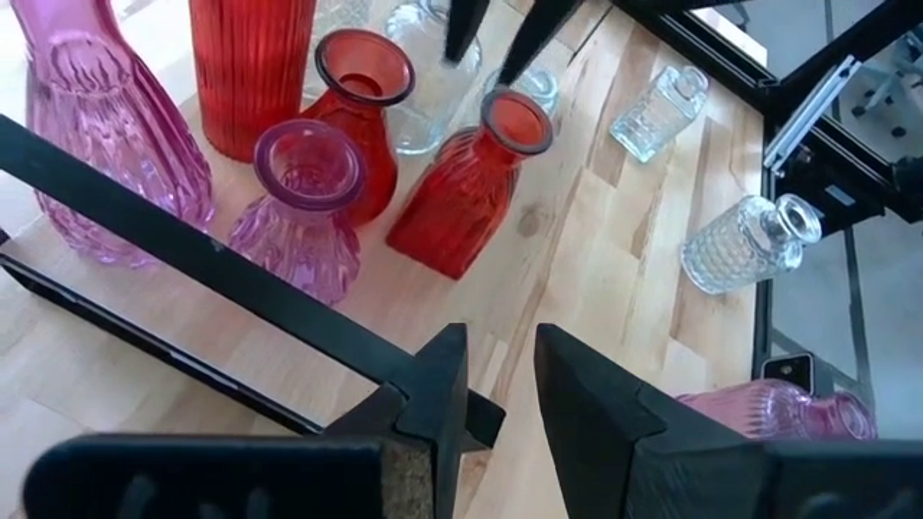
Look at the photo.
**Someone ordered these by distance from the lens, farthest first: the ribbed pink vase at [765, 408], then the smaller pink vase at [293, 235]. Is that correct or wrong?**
correct

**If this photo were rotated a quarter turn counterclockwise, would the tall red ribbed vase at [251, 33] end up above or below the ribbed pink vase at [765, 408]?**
below

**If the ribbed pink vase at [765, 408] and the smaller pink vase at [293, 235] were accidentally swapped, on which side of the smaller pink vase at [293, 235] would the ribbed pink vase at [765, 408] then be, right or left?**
left

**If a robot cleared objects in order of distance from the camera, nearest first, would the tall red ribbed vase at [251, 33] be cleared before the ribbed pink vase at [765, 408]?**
yes

